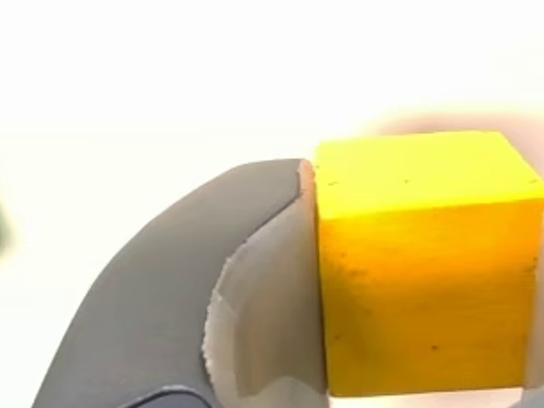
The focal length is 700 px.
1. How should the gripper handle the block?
Grip it squarely on two opposite flat sides with a light, steady squeeze.
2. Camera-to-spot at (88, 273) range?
Estimated at 24.3 centimeters.
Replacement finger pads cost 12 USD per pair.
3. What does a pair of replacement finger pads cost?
A pair costs 12 USD.
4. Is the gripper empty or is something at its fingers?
Block at its fingers
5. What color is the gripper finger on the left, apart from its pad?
It's dark grey.
